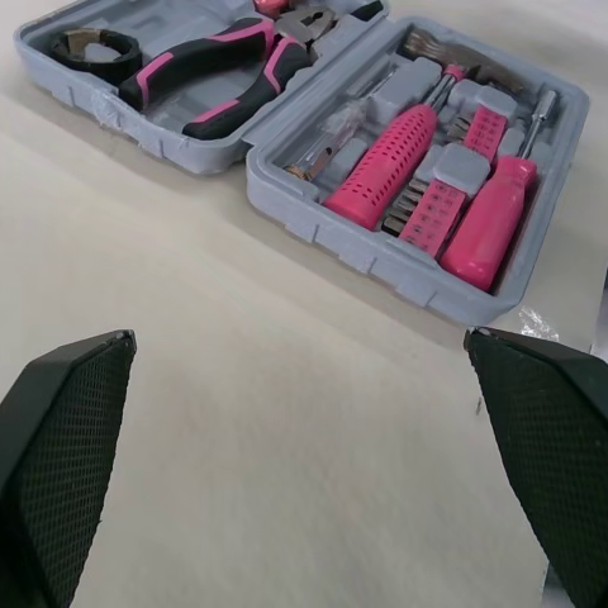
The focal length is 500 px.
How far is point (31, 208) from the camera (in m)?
0.196
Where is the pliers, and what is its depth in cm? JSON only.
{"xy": [252, 41], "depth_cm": 25.7}
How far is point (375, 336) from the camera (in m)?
0.185
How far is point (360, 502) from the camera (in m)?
0.150
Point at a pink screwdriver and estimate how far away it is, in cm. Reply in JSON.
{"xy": [361, 199], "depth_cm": 19.8}
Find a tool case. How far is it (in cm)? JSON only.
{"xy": [359, 56], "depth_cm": 26.7}
